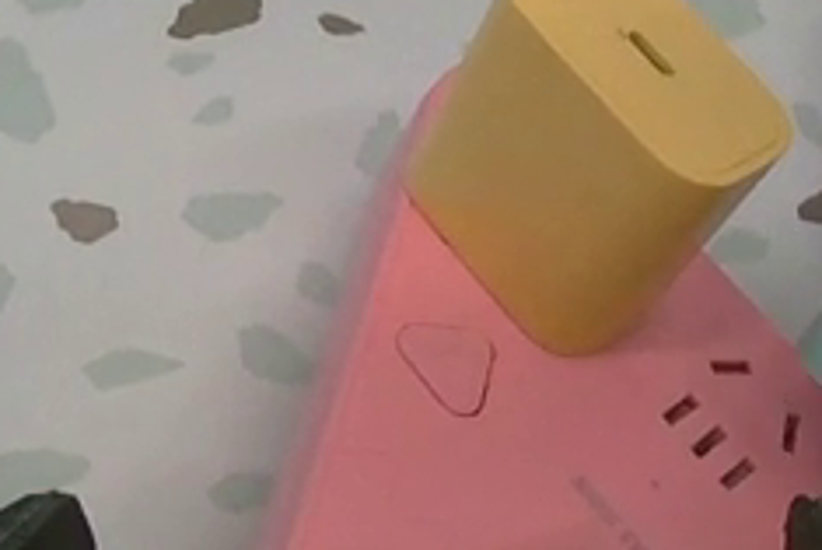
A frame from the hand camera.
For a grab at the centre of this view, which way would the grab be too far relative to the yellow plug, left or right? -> left
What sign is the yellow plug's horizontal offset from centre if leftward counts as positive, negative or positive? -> negative
